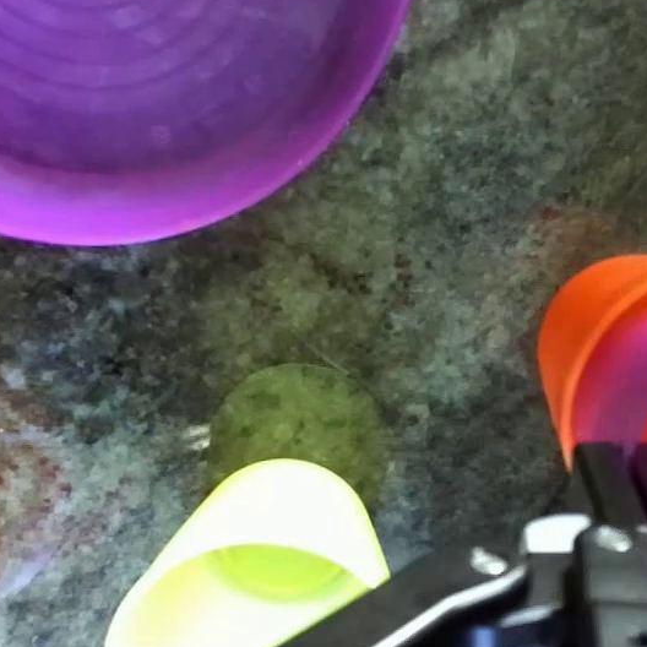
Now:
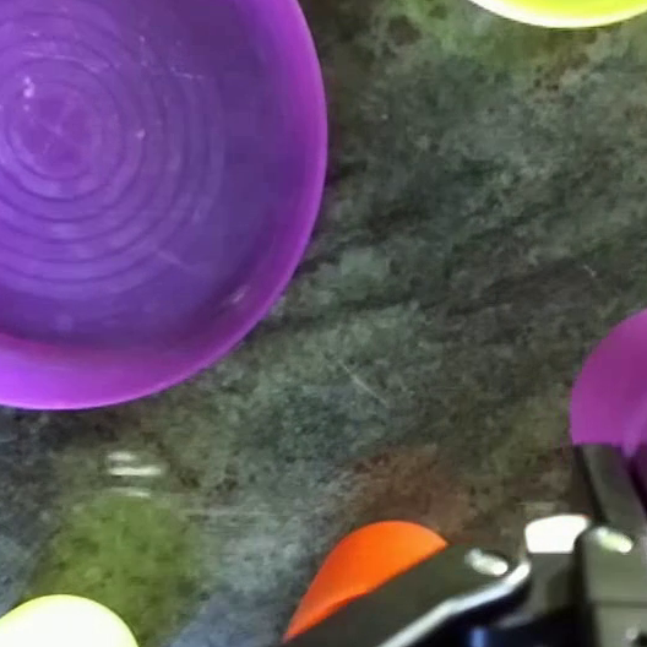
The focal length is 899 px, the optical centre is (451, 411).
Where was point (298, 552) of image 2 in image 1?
[503, 336]
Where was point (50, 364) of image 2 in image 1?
[162, 189]
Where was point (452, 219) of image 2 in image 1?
out of view
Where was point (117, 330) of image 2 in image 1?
[223, 127]
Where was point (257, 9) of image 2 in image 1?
out of view
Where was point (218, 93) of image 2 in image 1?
out of view
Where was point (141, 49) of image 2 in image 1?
out of view
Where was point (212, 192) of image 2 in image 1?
out of view
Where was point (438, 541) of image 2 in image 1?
out of view
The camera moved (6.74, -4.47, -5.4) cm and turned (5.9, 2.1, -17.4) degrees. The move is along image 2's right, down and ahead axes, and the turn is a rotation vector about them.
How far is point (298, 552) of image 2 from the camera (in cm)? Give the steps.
In image 1: (503, 336)
Lens distortion: small
Corrected for the turn = (503, 336) rotated by (-5.9, -2.1, 17.4) degrees = (476, 441)
Disparity in x = 476 - 298 = 178 px
Pixels from centre = 476 - 451 = 25 px
Depth = (focal length * move right - pixels from centre * move ahead) / disparity = (899 * 6.74 - 25 * (-5.4)) / 178 = (6059.26 - (-135)) / 178 = 6194.26 / 178 = 34.8 cm
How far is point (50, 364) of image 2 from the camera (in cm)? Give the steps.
In image 1: (162, 189)
Lens distortion: small
Corrected for the turn = (162, 189) rotated by (-5.9, -2.1, 17.4) degrees = (198, 202)
Disparity in y = 202 - 364 = -162 px
Pixels from centre = 202 - 411 = -209 px
Depth = (focal length * move down - pixels from centre * move ahead) / disparity = (899 * (-4.47) - (-209) * (-5.4)) / (-162) = (-4018.53 - 1128.6) / (-162) = -5147.13 / (-162) = 31.8 cm
